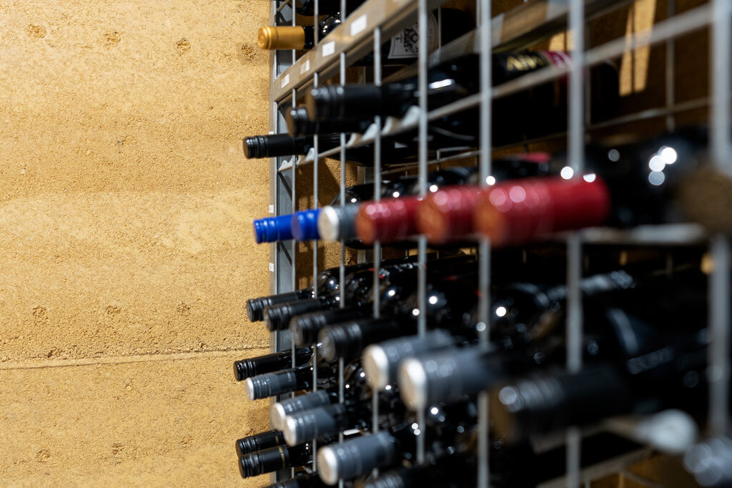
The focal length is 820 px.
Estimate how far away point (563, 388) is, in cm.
33.4
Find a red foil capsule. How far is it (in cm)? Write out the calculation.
Location: (540, 209)
Edges: (476, 219), (609, 197)
Span in pixels = √((609 - 476)² + (219 - 197)²) = 135 px
Actual span ≈ 5.5 cm
Depth = focal length × actual span / span in pixels = 820 × 5.5 / 135 = 33.4 cm
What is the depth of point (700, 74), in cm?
48.2
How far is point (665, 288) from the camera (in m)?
0.392
